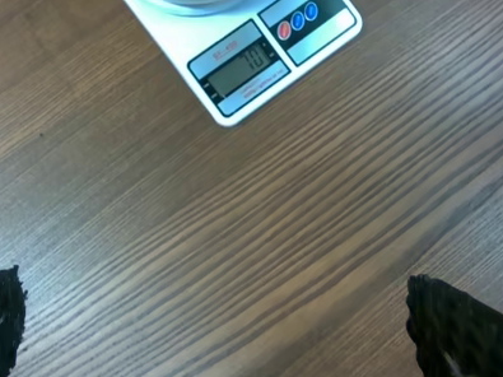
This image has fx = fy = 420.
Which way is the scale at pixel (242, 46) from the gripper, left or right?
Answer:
right
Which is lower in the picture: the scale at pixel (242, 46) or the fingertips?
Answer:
the fingertips
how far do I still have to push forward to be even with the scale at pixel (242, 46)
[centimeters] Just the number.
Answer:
27
